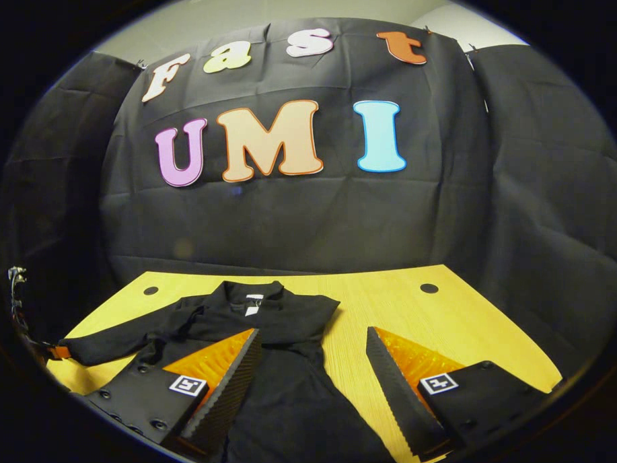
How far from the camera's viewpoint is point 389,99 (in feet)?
2.02

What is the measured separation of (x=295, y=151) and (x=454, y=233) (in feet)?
2.12

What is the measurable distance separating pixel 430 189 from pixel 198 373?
0.79 m

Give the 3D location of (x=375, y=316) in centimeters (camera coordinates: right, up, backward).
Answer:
(14.0, -19.8, -41.6)

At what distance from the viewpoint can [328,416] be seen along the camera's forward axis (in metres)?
0.19

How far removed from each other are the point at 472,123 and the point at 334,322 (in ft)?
3.05

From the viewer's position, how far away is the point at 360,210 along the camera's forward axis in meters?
0.70

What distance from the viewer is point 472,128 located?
0.59 metres

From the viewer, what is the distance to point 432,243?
2.310 ft

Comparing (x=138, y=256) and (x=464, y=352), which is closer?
(x=464, y=352)

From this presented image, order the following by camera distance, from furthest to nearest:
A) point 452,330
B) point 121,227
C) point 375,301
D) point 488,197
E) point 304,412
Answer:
point 121,227, point 488,197, point 375,301, point 452,330, point 304,412

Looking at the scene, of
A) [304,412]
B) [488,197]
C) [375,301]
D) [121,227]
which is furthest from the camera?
[121,227]

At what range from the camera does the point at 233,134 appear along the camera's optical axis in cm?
67.7

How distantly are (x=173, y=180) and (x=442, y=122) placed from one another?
1.04 metres

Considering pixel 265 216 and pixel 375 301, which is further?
pixel 265 216

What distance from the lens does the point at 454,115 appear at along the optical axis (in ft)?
1.93

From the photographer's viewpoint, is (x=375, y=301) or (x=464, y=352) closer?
(x=464, y=352)

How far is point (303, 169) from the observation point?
696 millimetres

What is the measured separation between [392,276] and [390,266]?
146 millimetres

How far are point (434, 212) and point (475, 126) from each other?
46.2cm

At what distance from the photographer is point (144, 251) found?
80.6 cm

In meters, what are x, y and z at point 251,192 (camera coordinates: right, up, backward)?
(-0.192, 0.155, -0.727)

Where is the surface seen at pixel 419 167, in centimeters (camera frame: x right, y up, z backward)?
(36.9, 25.4, -65.5)
